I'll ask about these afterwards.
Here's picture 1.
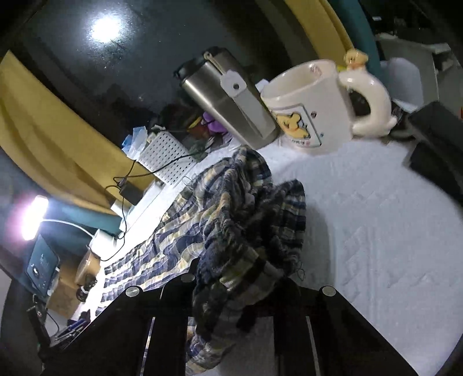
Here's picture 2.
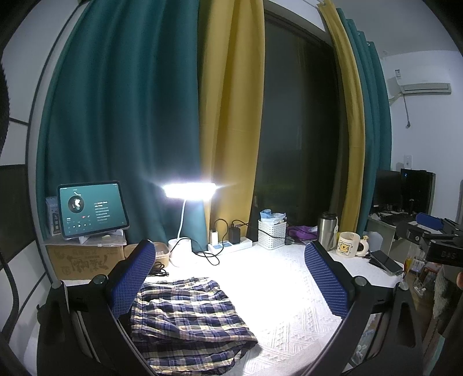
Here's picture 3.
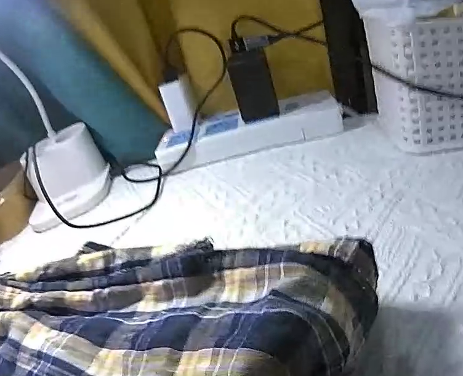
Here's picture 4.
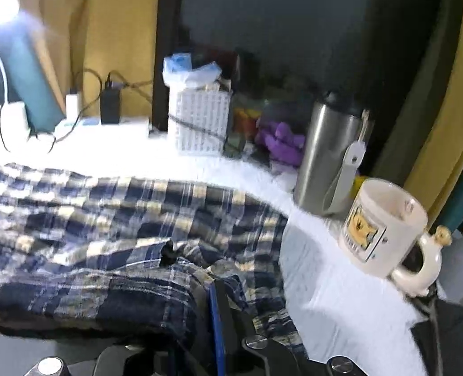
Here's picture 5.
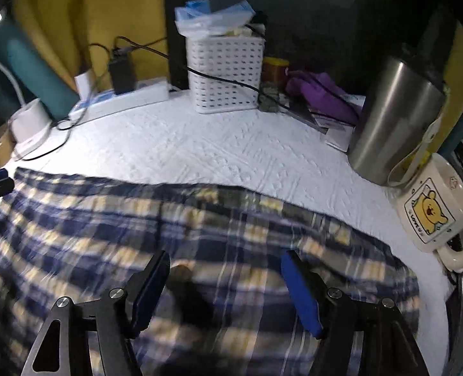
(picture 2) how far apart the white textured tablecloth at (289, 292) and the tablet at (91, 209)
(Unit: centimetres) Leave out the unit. 65.0
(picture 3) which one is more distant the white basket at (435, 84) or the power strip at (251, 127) power strip
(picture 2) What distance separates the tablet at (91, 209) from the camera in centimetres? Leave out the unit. 42.7
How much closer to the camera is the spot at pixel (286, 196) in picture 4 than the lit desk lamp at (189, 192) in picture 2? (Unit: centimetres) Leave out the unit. 10.3
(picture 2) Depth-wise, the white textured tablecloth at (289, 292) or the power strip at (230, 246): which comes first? white textured tablecloth
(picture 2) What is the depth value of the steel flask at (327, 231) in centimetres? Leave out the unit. 62.9
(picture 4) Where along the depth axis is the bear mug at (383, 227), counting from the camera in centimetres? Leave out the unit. 26.2
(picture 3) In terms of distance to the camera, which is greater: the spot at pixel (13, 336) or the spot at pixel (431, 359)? spot at pixel (13, 336)
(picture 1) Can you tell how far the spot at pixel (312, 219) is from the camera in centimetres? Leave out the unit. 14.3
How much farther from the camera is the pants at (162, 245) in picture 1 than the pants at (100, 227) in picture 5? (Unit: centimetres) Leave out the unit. 8.1
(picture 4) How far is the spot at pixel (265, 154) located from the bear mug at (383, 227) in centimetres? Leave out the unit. 27.1
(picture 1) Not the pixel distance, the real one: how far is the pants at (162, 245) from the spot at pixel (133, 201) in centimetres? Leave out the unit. 32.2
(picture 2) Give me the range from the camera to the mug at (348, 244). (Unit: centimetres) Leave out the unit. 55.6
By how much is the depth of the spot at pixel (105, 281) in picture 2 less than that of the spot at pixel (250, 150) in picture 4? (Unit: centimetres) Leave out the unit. 42.8
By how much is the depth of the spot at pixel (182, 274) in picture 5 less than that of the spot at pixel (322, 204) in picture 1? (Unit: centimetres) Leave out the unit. 3.4
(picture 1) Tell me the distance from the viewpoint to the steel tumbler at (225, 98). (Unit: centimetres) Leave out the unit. 20.1
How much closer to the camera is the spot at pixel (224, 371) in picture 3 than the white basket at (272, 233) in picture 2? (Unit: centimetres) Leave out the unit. 60.2
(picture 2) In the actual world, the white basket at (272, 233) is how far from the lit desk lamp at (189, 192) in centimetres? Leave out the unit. 39.2
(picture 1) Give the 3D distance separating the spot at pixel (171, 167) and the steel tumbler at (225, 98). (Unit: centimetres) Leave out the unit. 23.2
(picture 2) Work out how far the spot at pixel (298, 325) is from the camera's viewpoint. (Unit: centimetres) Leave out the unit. 30.3
